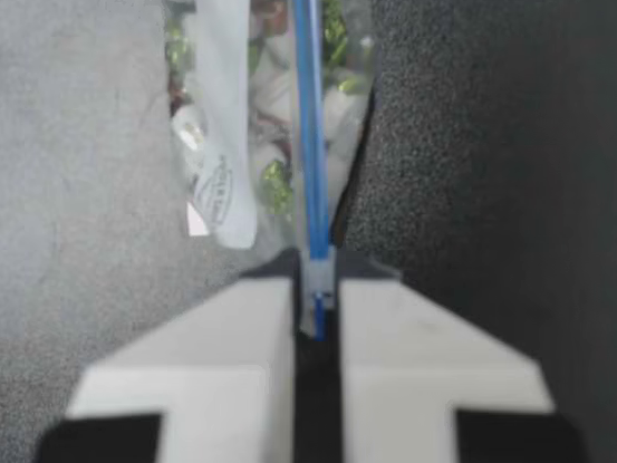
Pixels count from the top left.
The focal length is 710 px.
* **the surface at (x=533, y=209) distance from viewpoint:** 17.7 centimeters
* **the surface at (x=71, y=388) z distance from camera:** 17.3 centimeters
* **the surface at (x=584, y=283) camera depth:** 17.9 centimeters
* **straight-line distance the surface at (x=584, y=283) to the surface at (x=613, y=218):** 1.8 centimeters
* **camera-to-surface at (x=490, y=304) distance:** 17.7 centimeters
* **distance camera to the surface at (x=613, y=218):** 17.9 centimeters
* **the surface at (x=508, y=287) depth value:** 17.7 centimeters
